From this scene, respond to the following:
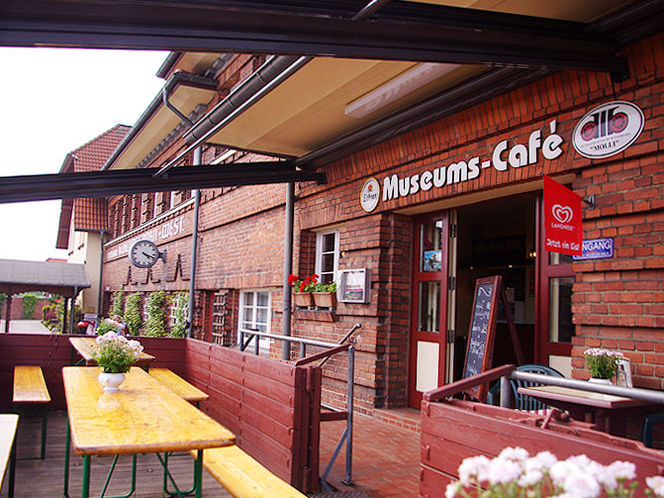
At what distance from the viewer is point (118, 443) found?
2802 mm

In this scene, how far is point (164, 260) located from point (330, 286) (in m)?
9.30

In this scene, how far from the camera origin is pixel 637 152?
4288 mm

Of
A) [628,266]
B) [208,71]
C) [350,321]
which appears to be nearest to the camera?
[628,266]

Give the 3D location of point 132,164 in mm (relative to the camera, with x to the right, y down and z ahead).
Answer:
(-7236, -3044, 20617)

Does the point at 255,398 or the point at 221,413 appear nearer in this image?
the point at 255,398

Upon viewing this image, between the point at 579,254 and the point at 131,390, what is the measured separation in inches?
143

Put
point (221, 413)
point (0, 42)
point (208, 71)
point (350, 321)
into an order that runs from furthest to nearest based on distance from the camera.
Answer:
point (208, 71) → point (350, 321) → point (221, 413) → point (0, 42)

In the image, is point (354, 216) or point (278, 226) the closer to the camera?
point (354, 216)

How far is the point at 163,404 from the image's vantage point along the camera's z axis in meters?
3.86

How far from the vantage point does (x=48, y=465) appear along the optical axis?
5.15 m

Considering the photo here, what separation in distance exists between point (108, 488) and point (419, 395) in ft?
12.6

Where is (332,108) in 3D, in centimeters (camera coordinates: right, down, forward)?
(1, -161, 660)

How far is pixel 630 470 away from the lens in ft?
3.97

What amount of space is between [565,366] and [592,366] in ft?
3.76

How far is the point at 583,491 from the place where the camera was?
113cm

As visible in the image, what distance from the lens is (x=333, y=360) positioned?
7.90 m

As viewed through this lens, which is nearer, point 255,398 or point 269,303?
point 255,398

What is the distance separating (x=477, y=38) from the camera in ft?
13.0

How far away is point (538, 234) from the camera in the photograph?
5839 millimetres

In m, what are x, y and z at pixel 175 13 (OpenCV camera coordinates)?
(-0.92, -1.39, 3.36)

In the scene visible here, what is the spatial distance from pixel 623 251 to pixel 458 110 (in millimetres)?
2196

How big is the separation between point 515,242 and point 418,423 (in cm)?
476
